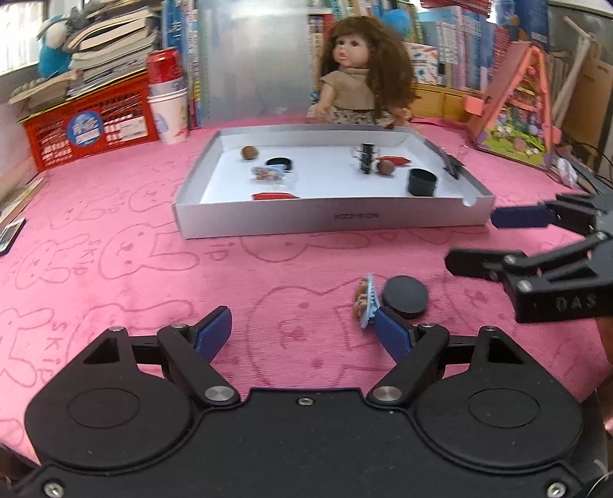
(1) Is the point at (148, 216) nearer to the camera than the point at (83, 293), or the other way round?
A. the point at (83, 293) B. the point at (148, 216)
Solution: A
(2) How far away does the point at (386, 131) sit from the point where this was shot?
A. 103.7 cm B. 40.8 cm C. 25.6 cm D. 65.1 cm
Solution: B
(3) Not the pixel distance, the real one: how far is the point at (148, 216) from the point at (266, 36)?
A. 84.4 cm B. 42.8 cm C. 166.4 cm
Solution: B
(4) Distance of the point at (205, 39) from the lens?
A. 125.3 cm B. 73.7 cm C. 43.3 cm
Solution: C
